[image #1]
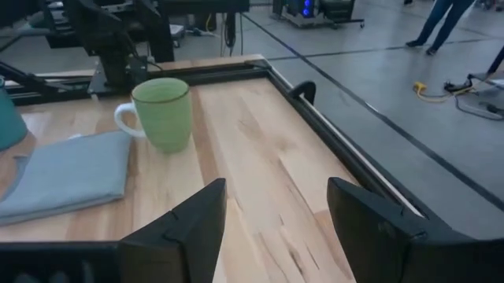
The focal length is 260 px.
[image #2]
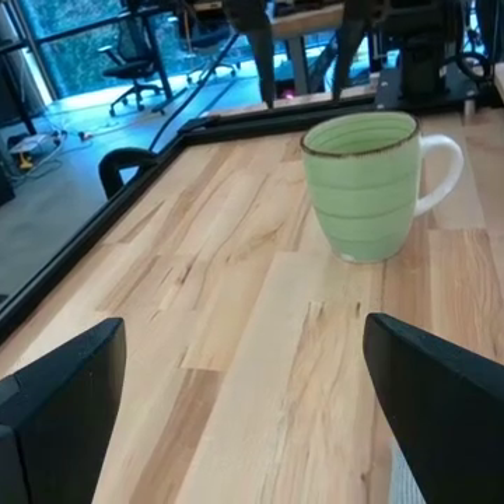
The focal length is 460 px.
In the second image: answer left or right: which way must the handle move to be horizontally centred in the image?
left
